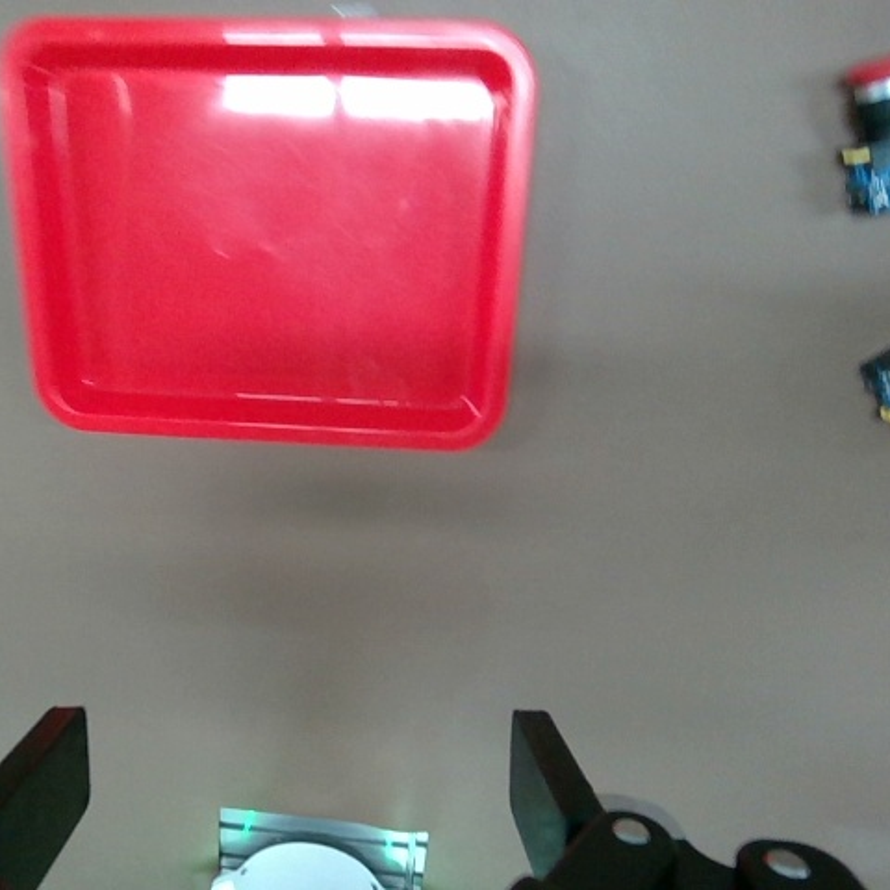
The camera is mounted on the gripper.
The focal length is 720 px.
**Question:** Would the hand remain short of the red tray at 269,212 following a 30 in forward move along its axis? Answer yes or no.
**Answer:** no

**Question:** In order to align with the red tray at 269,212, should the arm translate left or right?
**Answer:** left

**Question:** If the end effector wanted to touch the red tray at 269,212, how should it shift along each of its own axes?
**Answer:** 1.7 in to the left; 7.7 in up; 13.3 in forward

